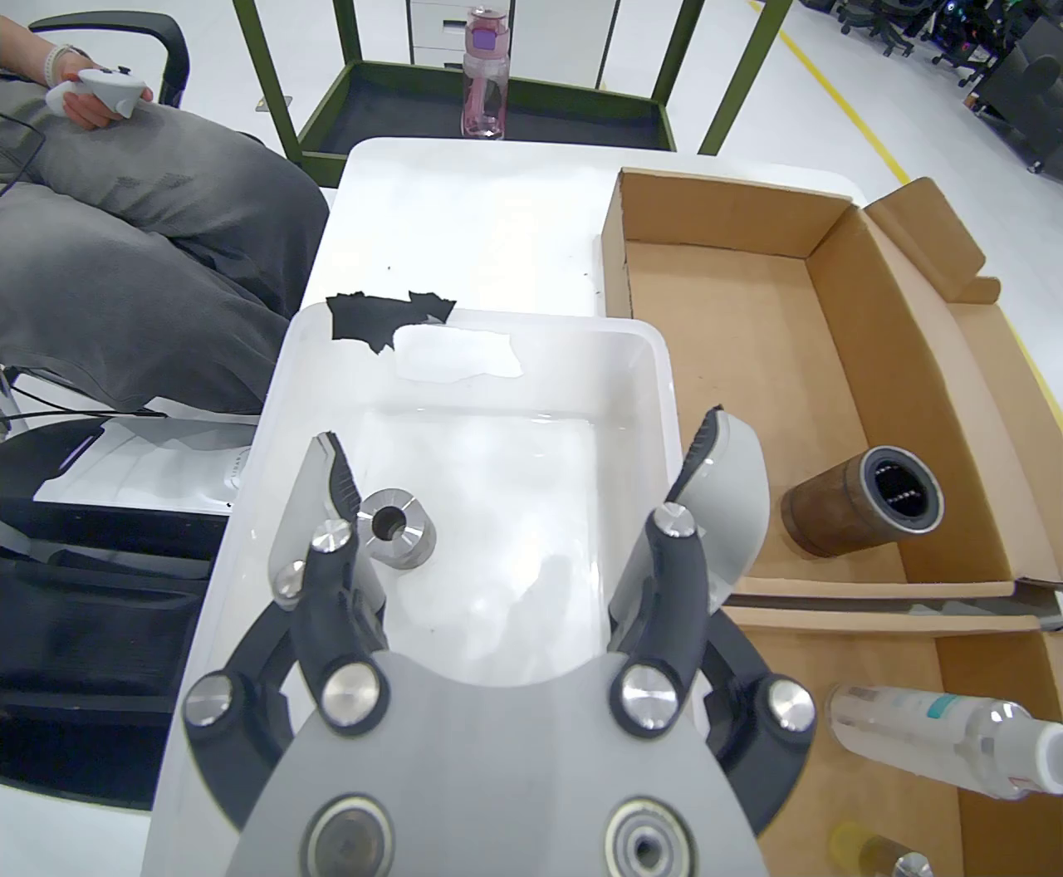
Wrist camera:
The estimated width of the brown bearing is 5.2 centimeters.
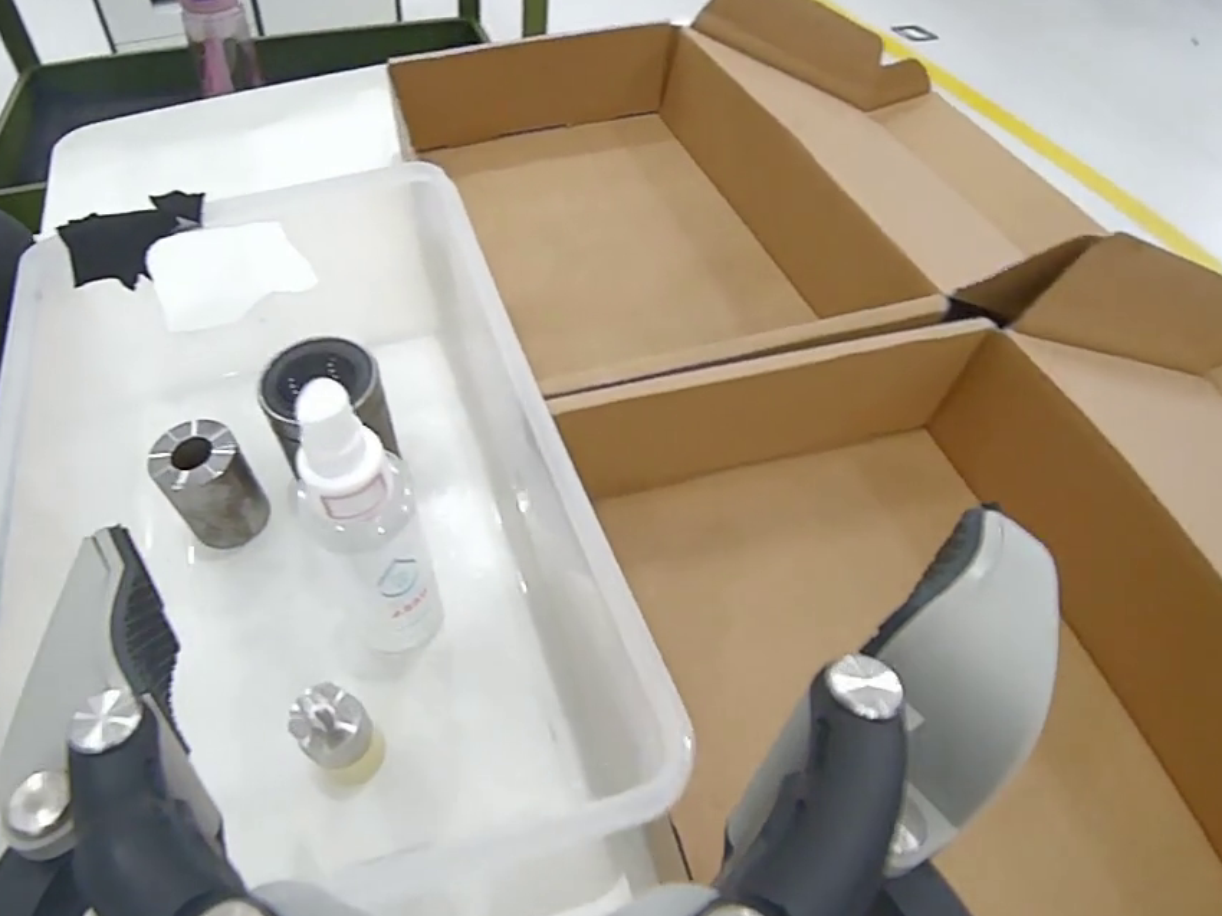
The estimated width of the fitting is 2.6 centimeters.
